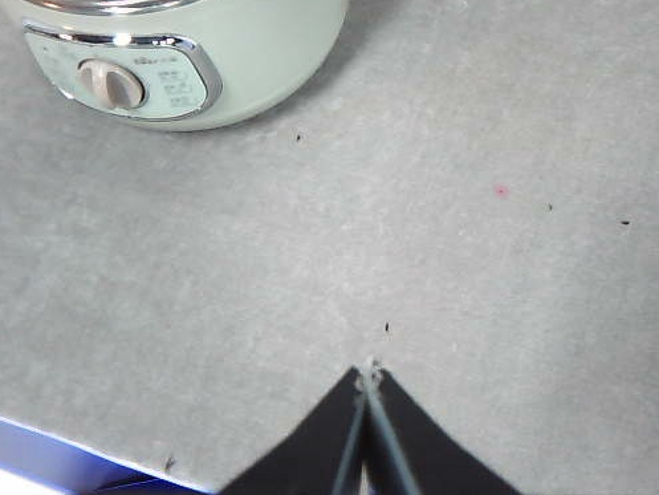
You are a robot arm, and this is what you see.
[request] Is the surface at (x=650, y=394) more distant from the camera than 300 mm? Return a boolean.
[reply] true
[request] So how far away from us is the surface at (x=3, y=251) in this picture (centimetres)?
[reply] 45 cm
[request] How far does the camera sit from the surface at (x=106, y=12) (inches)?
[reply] 14 in
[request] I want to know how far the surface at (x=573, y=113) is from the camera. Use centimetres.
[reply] 45 cm
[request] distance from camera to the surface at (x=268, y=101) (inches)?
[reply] 17 in
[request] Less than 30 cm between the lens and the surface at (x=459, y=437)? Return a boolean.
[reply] false
